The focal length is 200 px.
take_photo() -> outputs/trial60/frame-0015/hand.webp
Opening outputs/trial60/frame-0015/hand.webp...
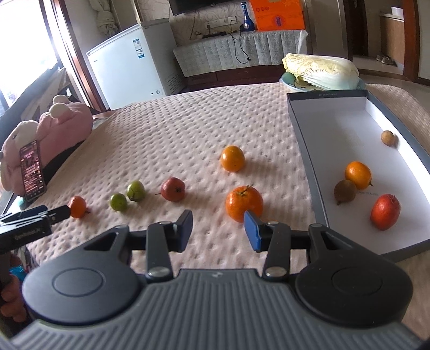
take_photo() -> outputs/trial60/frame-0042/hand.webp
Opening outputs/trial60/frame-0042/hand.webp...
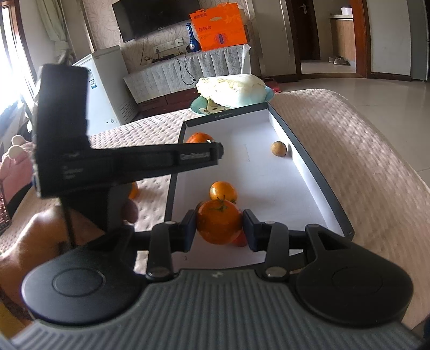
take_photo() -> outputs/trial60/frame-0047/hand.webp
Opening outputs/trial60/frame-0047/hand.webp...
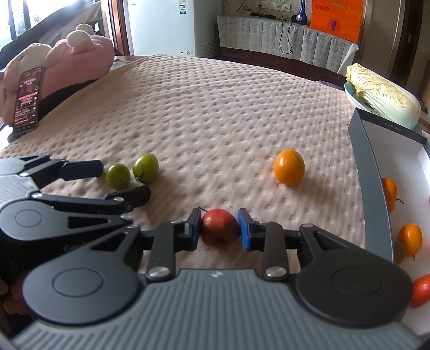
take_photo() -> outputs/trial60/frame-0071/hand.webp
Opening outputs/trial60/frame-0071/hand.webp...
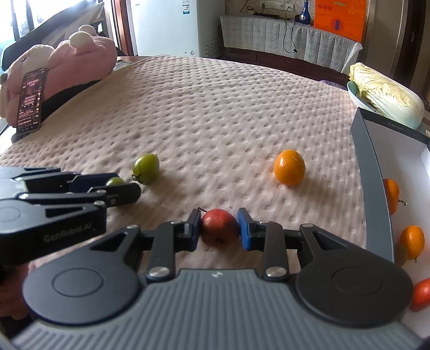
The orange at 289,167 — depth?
18.2 centimetres
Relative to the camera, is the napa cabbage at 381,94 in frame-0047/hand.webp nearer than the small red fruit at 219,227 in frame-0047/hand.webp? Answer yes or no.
no
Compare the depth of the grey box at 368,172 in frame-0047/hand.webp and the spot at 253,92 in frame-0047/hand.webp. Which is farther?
the spot at 253,92 in frame-0047/hand.webp
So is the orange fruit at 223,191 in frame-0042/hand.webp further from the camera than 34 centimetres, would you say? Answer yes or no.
no
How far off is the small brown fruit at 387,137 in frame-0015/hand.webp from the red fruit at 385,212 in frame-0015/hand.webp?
15.5 centimetres
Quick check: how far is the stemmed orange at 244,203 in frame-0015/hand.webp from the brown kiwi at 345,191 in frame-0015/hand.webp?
11.0 centimetres
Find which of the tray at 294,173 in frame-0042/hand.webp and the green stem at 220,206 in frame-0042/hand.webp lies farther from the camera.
the tray
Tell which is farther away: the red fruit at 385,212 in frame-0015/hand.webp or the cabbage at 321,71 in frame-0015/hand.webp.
the cabbage
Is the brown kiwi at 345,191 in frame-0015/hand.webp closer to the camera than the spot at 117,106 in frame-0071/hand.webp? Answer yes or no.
yes
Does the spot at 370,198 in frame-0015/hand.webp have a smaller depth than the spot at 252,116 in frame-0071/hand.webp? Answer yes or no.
yes
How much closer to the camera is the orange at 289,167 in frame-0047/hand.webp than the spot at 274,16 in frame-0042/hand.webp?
135.0 centimetres
